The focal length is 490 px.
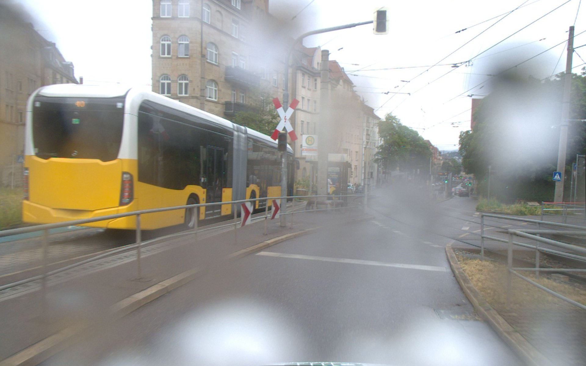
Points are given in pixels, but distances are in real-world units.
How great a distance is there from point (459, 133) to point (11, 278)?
7526 centimetres

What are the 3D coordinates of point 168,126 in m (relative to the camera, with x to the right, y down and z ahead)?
(-4.07, -1.61, 15.57)

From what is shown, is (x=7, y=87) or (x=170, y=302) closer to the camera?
(x=170, y=302)

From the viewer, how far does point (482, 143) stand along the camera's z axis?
68.6 meters

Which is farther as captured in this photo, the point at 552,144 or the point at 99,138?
the point at 552,144

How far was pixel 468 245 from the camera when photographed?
13915 mm

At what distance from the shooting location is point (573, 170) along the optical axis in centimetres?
4351

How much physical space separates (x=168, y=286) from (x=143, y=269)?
95 cm

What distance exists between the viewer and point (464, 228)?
1912cm

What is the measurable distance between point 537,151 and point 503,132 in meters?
3.84

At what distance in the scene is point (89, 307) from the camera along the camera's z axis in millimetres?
5414

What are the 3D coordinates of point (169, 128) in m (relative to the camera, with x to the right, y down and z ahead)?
(-4.08, -1.55, 15.69)

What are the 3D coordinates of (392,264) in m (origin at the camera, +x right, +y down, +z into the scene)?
(1.89, 1.61, 9.85)

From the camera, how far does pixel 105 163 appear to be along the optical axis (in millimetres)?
10143

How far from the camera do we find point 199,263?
329 inches

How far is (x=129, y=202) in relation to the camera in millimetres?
10137

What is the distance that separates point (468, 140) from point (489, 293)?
2806 inches

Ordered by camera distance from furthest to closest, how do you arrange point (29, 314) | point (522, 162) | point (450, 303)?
1. point (522, 162)
2. point (450, 303)
3. point (29, 314)

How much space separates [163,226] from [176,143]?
4698 millimetres

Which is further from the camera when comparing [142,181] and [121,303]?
[142,181]

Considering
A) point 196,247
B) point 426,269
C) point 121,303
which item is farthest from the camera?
point 196,247

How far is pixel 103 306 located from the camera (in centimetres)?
548

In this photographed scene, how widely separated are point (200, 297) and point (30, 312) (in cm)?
212
